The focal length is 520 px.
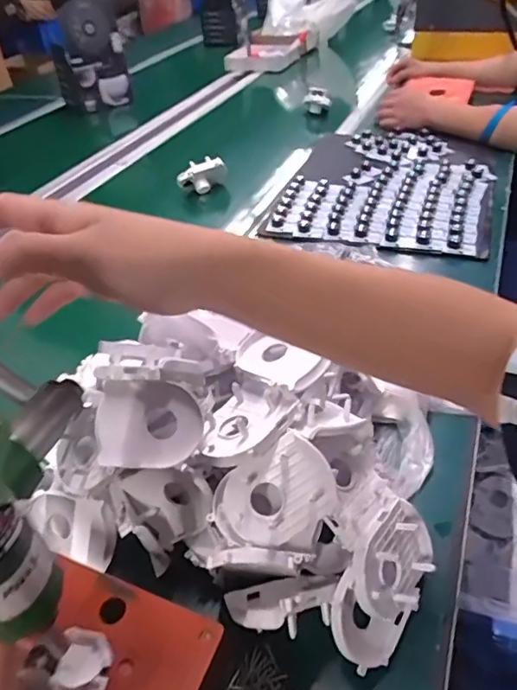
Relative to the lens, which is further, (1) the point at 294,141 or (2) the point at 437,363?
(1) the point at 294,141

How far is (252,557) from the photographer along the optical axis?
0.37 metres

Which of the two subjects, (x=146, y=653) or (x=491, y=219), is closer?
(x=146, y=653)

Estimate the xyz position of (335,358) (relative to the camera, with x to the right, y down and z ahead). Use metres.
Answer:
(0.049, 0.009, 0.334)

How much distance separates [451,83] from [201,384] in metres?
1.13

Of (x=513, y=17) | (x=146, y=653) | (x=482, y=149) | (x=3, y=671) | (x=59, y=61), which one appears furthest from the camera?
(x=59, y=61)

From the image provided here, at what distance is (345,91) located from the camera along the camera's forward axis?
1.99 meters

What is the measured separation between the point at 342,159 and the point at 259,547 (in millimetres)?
940

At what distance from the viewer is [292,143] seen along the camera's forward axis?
1365mm

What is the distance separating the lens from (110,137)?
1.49m

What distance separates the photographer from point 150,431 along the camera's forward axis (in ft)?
1.32

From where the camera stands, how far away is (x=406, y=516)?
40.9 centimetres

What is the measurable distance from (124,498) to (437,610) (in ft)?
0.85

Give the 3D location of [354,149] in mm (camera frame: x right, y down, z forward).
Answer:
(201, -409, 1095)

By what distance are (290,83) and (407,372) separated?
1681 mm

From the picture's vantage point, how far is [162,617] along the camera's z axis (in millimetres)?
346

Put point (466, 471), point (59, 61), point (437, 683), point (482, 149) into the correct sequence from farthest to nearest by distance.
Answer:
point (59, 61) → point (482, 149) → point (466, 471) → point (437, 683)

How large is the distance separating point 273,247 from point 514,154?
92.9 cm

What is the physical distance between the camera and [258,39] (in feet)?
5.80

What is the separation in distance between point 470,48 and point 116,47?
0.87 meters

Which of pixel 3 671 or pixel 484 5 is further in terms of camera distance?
pixel 484 5

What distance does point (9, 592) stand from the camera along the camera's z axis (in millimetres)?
230

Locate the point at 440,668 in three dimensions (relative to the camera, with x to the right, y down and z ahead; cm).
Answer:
(13.0, 23.2, 37.6)
